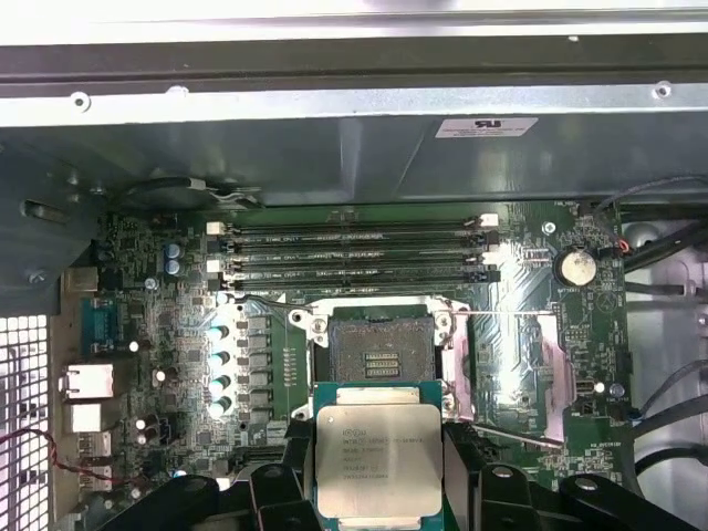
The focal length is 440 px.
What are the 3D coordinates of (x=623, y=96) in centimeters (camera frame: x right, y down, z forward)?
(6.5, -4.2, 10.5)

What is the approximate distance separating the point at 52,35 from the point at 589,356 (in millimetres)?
276

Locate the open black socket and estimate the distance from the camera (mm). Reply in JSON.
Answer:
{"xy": [383, 350], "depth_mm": 246}

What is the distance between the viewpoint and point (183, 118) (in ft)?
0.335

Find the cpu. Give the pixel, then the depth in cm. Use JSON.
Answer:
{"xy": [375, 456], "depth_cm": 14.4}

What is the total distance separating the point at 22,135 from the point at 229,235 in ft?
0.443

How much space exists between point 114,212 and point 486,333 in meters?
0.225

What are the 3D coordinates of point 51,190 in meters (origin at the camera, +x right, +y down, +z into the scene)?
(-0.119, -0.031, 0.170)

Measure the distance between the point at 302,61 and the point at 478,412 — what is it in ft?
0.698

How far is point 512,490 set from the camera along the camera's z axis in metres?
0.098

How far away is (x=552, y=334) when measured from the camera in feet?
0.824

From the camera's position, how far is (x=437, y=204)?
0.252 m

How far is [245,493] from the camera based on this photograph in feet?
0.339

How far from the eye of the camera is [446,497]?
146 millimetres

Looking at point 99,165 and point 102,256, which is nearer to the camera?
point 99,165

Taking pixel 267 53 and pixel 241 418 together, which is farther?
pixel 241 418

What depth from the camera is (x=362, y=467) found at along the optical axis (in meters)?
0.144

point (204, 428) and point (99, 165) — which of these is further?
point (204, 428)

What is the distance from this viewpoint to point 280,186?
0.205 metres
